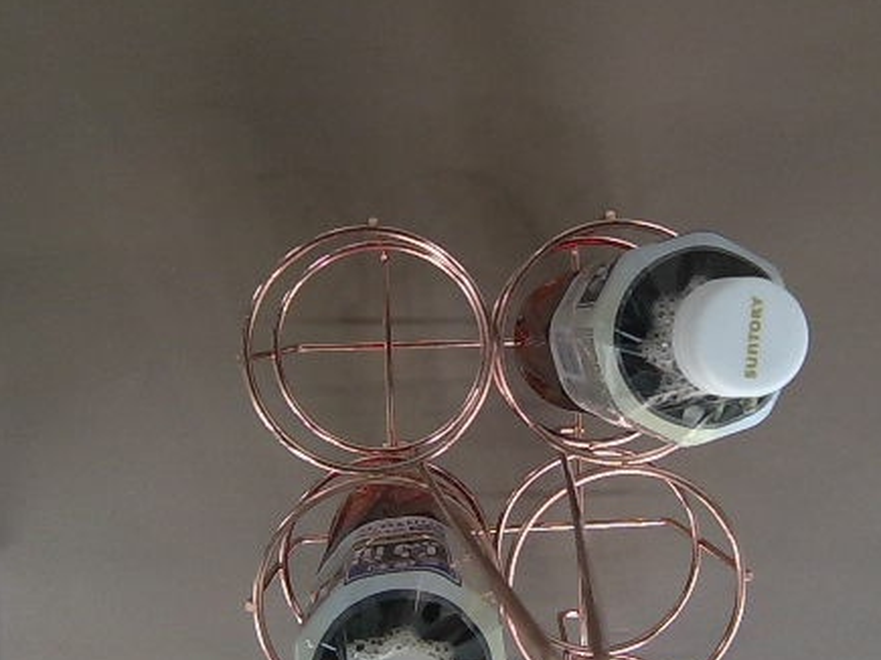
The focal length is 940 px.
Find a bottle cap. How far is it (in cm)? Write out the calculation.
Pixel: (740, 324)
Endpoints: (673, 338), (807, 338)
Apparent size = 807 - 673 = 134 px
Physical size ~ 3.3 cm
Distance from the camera = focal length * physical size / apparent size = 940 * 3.3 / 134 = 23.1 cm
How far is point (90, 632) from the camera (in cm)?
46.8
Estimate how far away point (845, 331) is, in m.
0.46
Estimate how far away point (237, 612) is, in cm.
46.9
